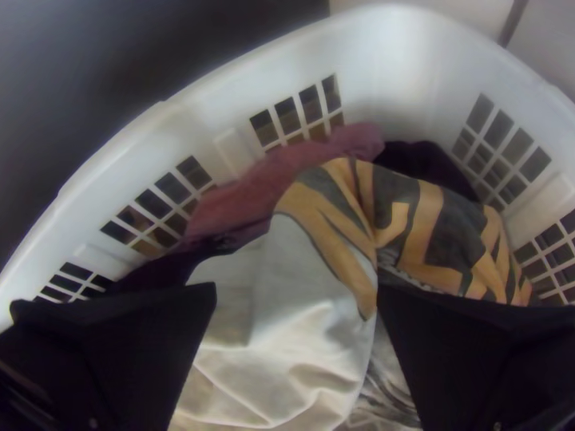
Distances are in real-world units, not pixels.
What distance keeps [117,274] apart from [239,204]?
143 mm

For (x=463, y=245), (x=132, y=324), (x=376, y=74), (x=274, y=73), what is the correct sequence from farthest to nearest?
(x=376, y=74)
(x=274, y=73)
(x=463, y=245)
(x=132, y=324)

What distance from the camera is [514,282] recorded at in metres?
0.150

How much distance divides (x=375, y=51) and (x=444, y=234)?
0.157 m

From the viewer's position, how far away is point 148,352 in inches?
2.39

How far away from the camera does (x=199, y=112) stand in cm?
17.1

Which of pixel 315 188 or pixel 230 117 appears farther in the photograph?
pixel 230 117

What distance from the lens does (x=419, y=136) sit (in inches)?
9.69

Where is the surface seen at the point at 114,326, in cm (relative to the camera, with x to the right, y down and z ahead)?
(-3.9, 2.4, 4.9)

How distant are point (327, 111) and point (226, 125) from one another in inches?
3.44

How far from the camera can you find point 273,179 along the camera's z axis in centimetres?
22.6

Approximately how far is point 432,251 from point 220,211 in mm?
165

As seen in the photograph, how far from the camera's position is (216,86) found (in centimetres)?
16.6

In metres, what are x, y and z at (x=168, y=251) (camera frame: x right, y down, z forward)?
(-0.115, 0.034, 0.247)

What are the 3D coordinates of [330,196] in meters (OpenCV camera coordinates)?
(0.023, -0.010, 0.147)

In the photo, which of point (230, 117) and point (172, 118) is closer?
point (172, 118)

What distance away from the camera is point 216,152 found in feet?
0.660

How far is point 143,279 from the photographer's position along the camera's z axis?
21.7 centimetres

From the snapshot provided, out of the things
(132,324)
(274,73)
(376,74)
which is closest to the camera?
(132,324)

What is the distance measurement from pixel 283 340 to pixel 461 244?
0.125 meters

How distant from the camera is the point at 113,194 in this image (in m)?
0.172

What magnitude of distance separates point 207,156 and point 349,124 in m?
0.132

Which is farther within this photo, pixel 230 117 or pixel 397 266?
pixel 230 117
